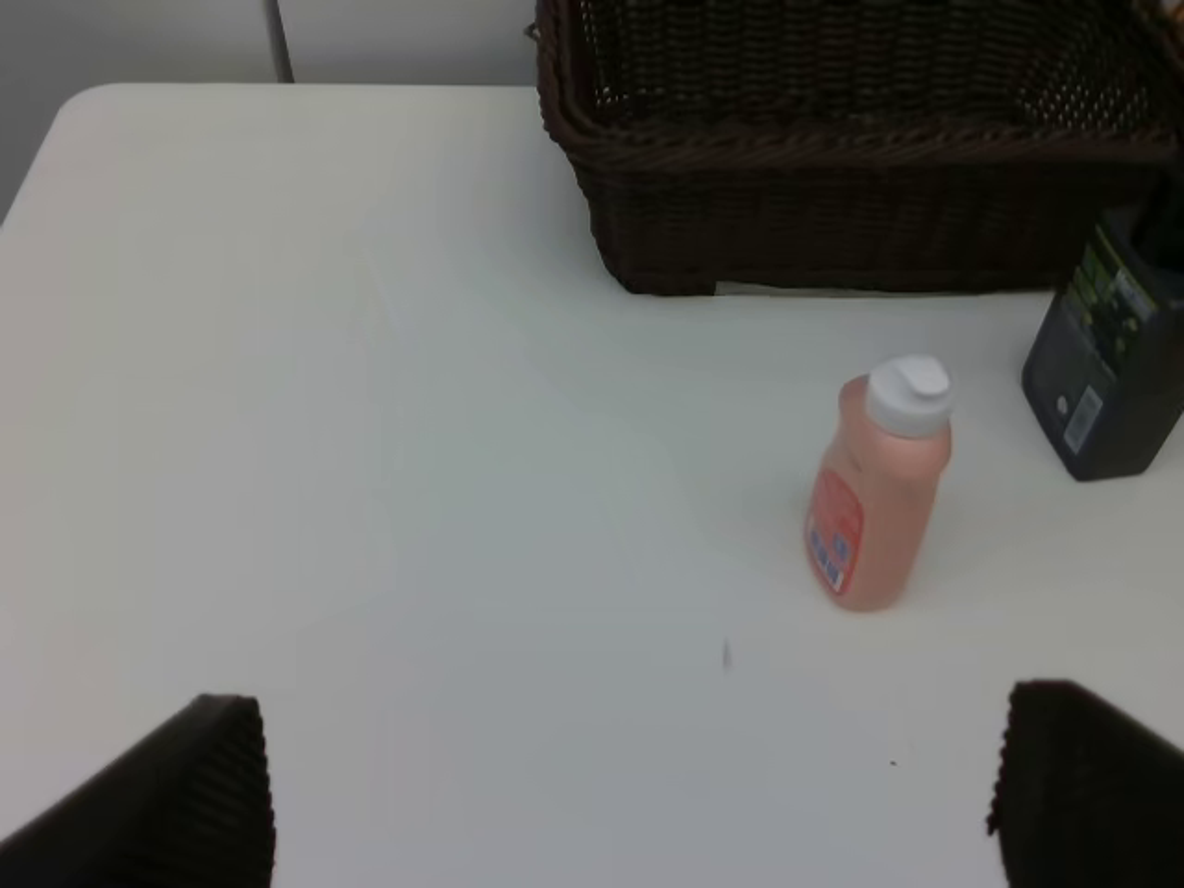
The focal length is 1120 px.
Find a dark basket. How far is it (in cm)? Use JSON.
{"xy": [833, 167], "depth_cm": 47.1}
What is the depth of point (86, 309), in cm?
54.6
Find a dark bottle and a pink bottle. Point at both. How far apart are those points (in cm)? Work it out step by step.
Dark bottle: pixel (1110, 361), depth ≈ 44.6 cm
Pink bottle: pixel (879, 485), depth ≈ 38.8 cm
Offset in the image plane ≈ 11.5 cm
Depth offset = 44.6 - 38.8 = 5.8 cm
Distance = √(offset in the image plane² + depth offset²) = √(11.5² + 5.8²) = 12.9 cm
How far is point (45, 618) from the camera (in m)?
0.43
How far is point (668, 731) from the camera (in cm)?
40.6
